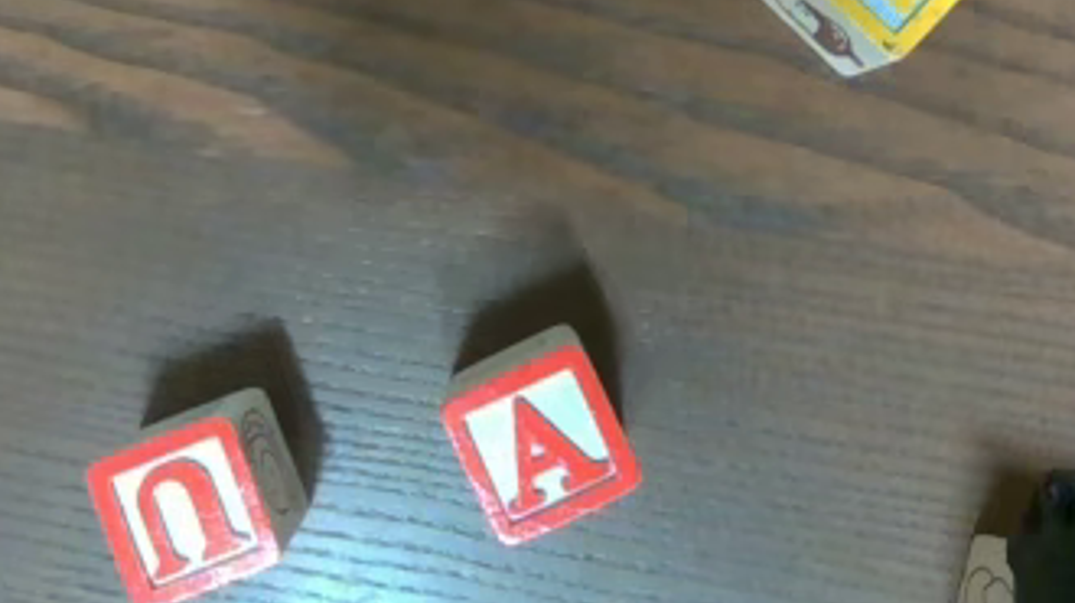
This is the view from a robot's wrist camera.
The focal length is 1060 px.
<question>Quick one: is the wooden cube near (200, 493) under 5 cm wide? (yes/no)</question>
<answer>Yes</answer>
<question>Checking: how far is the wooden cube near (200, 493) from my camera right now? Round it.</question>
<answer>8 in</answer>
